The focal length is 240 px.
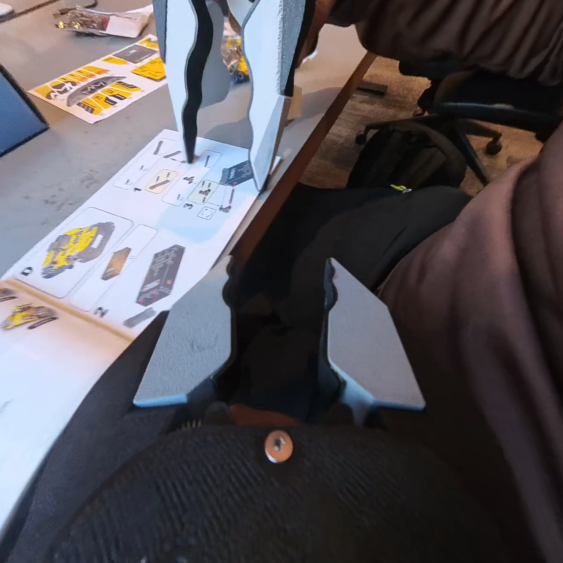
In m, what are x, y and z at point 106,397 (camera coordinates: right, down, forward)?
(-0.046, 0.031, 0.062)

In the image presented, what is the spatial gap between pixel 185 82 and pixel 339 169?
1.173m

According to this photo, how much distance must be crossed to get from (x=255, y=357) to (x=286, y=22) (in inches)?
9.98

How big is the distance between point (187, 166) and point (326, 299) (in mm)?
185

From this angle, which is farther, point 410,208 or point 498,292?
point 410,208

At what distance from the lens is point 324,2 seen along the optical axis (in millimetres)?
150

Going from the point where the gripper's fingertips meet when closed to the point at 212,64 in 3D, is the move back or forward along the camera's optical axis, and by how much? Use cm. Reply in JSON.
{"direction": "forward", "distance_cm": 2.9}

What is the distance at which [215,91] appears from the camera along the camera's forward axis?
0.198 metres

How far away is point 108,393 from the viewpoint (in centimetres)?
6.4

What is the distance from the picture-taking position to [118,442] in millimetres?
54

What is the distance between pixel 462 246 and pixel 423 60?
217 millimetres

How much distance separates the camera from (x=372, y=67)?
163.9 centimetres

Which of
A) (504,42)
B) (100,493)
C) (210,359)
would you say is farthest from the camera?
(504,42)

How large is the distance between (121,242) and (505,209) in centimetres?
26.4

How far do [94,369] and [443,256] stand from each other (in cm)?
22.4

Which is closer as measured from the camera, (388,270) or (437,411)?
(437,411)

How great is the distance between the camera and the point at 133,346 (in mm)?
77

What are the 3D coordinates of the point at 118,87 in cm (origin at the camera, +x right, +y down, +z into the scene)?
(-19.5, -23.1, 28.2)

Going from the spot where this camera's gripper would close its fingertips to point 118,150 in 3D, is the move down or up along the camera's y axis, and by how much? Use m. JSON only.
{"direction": "up", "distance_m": 0.110}

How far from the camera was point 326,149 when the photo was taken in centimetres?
126.7

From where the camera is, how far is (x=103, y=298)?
15.2 cm

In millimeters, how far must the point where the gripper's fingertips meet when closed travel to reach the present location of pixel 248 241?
49

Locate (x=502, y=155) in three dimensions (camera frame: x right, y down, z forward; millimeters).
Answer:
(1126, -641, 1202)

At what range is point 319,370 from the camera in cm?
7.8

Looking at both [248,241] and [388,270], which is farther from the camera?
[388,270]

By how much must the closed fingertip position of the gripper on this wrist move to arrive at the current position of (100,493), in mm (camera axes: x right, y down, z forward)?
(-33, 54, -109)

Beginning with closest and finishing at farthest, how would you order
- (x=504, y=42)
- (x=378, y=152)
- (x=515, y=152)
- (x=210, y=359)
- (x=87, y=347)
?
1. (x=210, y=359)
2. (x=87, y=347)
3. (x=504, y=42)
4. (x=378, y=152)
5. (x=515, y=152)
